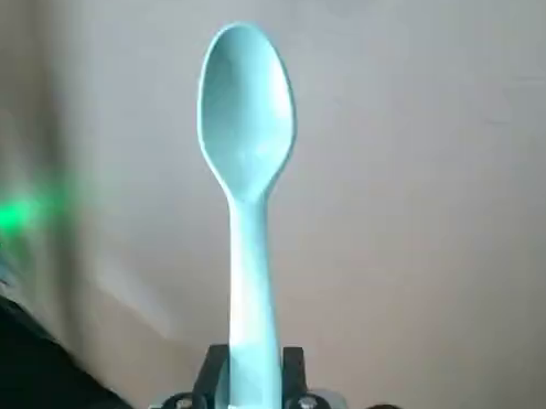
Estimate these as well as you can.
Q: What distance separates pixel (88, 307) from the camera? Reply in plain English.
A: Depth: 29.0 in.
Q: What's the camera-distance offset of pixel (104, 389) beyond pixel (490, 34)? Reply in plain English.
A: Pixel (104, 389) is 22.8 in farther back.
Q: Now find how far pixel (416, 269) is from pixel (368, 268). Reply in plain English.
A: It's about 1.6 in.
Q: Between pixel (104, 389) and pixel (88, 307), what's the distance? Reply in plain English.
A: Around 7.6 in.
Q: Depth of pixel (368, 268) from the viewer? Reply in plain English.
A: Roughly 13.7 in.
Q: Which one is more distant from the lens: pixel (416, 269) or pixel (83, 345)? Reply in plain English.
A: pixel (83, 345)
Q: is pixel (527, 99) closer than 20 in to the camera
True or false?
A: true
